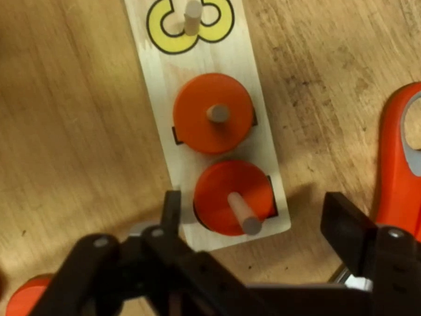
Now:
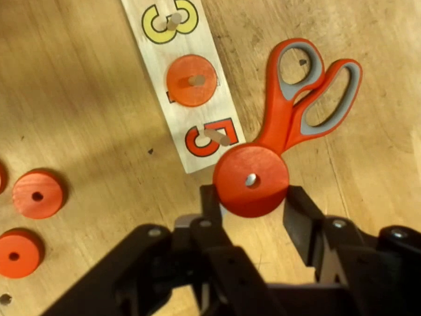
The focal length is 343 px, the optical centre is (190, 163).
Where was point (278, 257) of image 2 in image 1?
out of view
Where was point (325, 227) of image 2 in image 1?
on the gripper
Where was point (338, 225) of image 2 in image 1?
on the gripper
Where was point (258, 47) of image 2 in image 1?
[365, 96]
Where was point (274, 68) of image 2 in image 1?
[394, 127]
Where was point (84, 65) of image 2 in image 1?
[110, 131]
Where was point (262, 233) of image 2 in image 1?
out of view
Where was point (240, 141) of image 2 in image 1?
hidden
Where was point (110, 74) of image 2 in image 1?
[146, 142]
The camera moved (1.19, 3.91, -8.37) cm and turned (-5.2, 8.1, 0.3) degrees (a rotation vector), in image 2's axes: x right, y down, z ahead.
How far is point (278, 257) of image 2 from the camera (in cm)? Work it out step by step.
Same point in image 1: out of view, so can't triangulate
Estimated depth ~ 31.0 cm
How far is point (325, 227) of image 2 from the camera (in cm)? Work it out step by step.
Same point in image 1: it moves with the camera, so can't triangulate
Estimated depth ~ 12.6 cm
